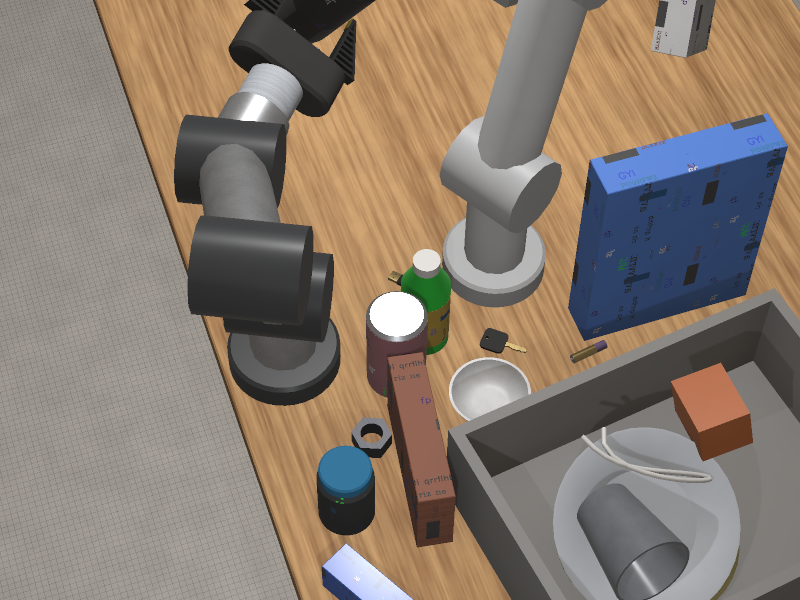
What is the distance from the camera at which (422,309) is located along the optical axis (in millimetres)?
1895

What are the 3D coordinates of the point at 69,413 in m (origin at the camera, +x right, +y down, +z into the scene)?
(-0.516, 0.177, 2.762)

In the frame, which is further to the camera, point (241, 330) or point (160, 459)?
point (160, 459)

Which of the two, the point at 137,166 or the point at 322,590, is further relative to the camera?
the point at 137,166

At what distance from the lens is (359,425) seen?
6.328 feet

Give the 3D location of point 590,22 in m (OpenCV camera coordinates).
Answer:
(0.249, -0.363, 2.312)

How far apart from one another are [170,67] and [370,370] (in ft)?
1.810

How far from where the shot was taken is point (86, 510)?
266.3 cm

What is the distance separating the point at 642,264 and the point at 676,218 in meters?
0.075

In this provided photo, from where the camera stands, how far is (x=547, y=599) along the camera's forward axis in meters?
1.713

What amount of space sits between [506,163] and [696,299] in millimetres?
304

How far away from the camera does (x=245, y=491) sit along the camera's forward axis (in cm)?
268.3

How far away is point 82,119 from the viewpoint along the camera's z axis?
10.214 ft

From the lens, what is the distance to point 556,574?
1846 millimetres

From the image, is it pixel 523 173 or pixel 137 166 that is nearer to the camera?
pixel 523 173

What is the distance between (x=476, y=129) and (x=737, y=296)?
15.08 inches

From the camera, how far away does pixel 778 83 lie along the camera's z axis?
7.387ft

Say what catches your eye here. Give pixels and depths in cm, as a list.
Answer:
- box [673, 225]: 188.9 cm
